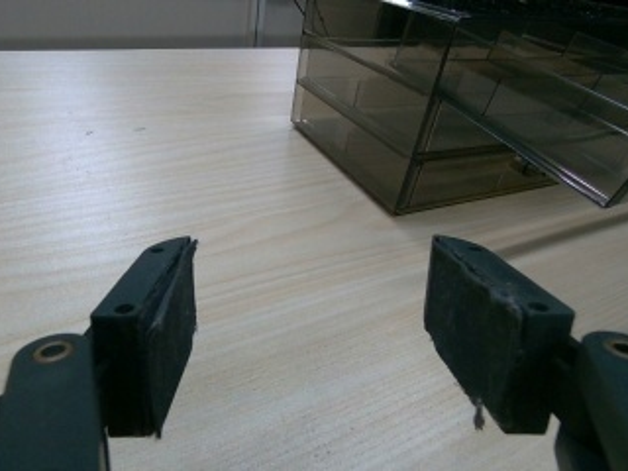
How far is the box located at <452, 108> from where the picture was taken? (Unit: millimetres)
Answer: 214
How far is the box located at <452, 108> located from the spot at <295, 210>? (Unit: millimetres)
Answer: 94
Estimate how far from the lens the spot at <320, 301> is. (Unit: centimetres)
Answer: 18.2
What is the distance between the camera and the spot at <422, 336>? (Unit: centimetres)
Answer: 17.7
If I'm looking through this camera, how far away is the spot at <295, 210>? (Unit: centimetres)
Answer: 23.5
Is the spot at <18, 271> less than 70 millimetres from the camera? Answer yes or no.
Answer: No
